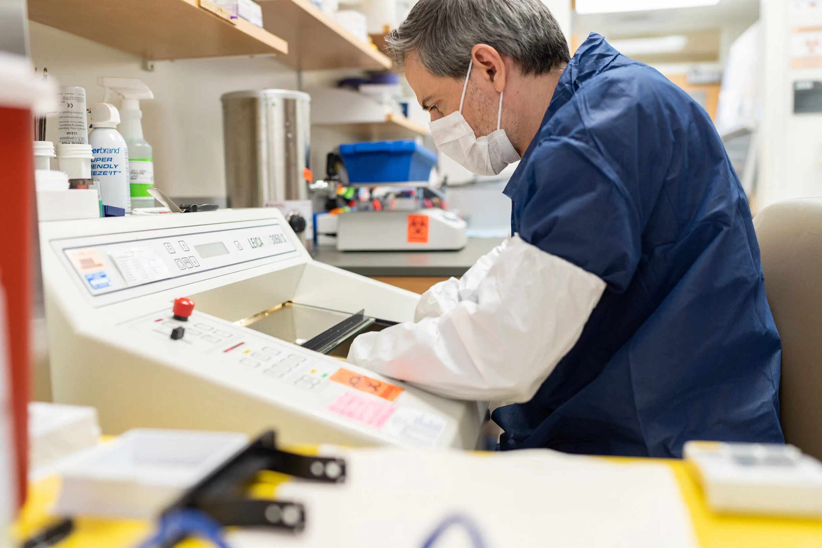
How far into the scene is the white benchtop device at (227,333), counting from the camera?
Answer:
~1.126 metres
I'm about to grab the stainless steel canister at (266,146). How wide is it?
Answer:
~0.217 metres
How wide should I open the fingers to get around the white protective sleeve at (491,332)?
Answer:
~0.164 metres
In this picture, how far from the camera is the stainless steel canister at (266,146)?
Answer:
~2.124 metres
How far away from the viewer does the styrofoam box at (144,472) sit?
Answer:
~0.801 metres
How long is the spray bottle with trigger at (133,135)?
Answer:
~0.235 metres
